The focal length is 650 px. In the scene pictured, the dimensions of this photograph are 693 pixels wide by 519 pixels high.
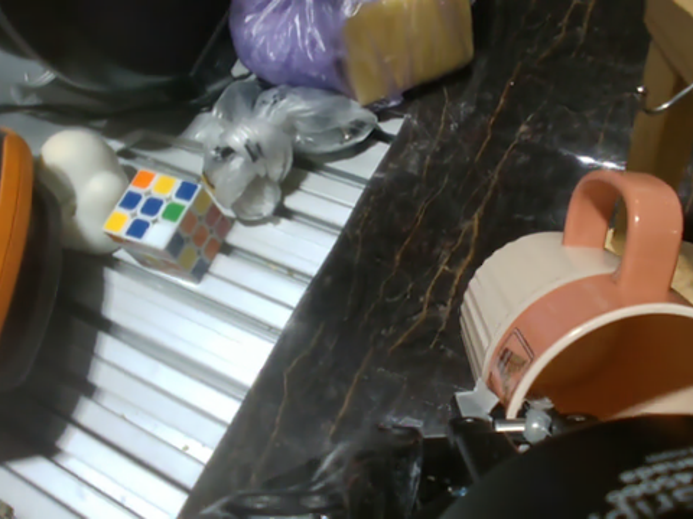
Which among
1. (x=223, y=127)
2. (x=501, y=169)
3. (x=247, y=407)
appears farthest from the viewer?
(x=223, y=127)

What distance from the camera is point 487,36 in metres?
0.534

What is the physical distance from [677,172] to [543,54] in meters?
0.230

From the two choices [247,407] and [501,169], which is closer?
[247,407]

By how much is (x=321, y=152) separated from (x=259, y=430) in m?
0.214

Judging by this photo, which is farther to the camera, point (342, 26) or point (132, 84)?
point (132, 84)

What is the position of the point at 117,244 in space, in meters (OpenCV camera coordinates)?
(-0.174, -0.012, 0.514)

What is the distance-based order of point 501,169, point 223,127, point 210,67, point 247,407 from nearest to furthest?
1. point 247,407
2. point 501,169
3. point 223,127
4. point 210,67

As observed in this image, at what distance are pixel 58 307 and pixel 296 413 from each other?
0.219m

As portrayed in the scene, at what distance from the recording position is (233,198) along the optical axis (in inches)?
18.98

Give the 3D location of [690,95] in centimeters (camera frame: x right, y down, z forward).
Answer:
(14.2, -6.8, 26.4)

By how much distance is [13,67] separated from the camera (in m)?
0.584

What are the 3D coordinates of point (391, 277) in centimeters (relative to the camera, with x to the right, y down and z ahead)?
(3.2, 1.3, 45.5)

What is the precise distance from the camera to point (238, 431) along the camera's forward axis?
0.433m

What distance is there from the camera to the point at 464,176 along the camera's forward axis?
478mm

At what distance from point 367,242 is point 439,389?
12.3cm

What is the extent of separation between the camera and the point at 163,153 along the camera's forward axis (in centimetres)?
56.2

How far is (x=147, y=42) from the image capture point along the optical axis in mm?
508

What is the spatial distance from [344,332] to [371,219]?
89 mm

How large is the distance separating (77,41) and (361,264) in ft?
0.816

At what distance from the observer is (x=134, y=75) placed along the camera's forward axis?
509 millimetres

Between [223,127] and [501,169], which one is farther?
[223,127]

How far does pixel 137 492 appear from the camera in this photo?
17.12 inches
